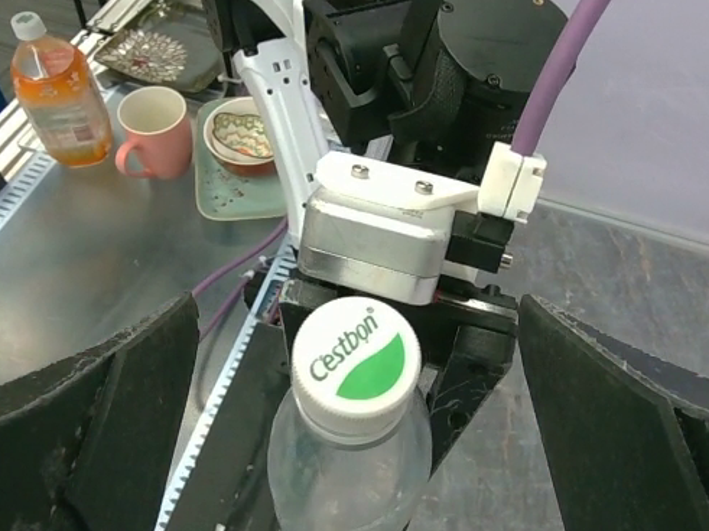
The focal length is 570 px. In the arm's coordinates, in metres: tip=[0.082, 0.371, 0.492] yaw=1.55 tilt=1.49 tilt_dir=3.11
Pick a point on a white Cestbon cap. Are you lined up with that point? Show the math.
White Cestbon cap: at (357, 360)
Spot straight below the gripper: (358, 313)
Offset right in the picture ≈ -0.001 m
Offset up in the picture ≈ -0.016 m
Picture right, in the arm's axes = (cos(yaw), sin(yaw)) = (cos(1.55), sin(1.55)) = (0.021, 1.000)
Picture up, in the arm's axes = (-sin(yaw), cos(yaw)) = (-1.000, 0.021)
Move = offset right * picture right + offset up * picture up = -0.001 * (0.021, 1.000) + (-0.016) * (-1.000, 0.021) = (0.016, -0.001) m
Goal = tip + move = (0.082, 0.371) + (0.016, -0.001) = (0.098, 0.370) m
Distance to move = sqrt(0.016^2 + (-0.001)^2) = 0.016 m
Lined up (within 0.02 m)? 0.016 < 0.02, so yes
